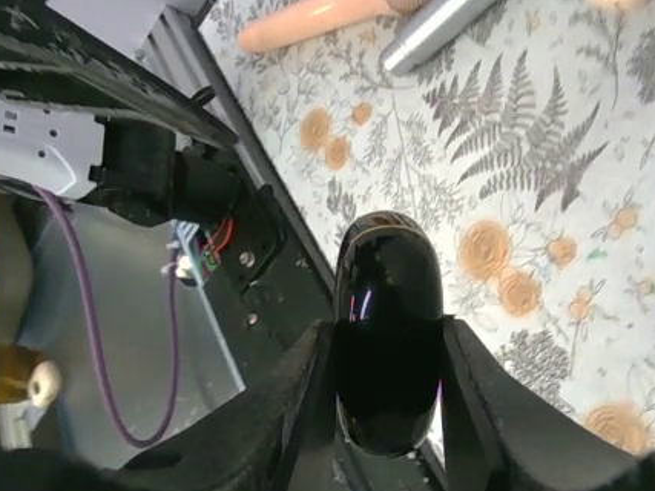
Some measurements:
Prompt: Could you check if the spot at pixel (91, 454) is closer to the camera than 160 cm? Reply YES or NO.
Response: YES.

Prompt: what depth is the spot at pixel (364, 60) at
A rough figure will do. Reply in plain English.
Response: 56 cm or so.

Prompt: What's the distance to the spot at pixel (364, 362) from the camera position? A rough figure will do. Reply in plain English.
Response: Maybe 14 cm.

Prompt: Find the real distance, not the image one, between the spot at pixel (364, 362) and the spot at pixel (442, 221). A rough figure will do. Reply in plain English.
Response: Looks like 35 cm.

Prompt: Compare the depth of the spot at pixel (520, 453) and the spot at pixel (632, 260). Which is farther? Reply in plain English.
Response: Looks like the spot at pixel (632, 260).

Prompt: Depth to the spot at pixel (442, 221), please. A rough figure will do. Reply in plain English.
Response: I'd estimate 47 cm.

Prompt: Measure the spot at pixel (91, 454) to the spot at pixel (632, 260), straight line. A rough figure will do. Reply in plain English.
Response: 64 cm or so.

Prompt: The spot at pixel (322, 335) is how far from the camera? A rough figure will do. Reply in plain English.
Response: 13 cm, roughly.

